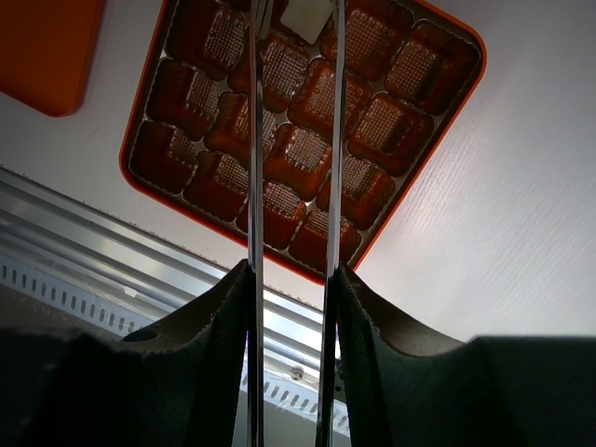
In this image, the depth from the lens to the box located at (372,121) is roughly 10.3in.
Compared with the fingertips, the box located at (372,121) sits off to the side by 2.2in to the right.
